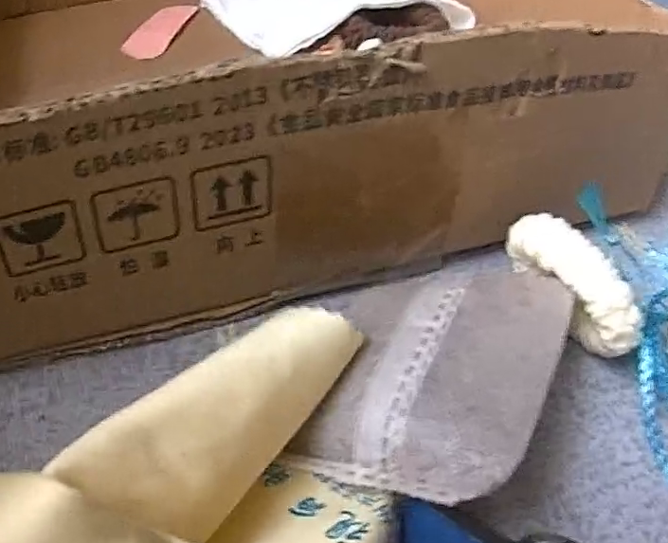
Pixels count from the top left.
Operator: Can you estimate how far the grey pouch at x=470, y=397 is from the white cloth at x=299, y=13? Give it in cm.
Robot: 22 centimetres.
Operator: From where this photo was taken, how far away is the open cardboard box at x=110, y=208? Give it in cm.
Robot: 16 centimetres.
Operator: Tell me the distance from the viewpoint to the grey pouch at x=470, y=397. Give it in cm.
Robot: 15 centimetres.
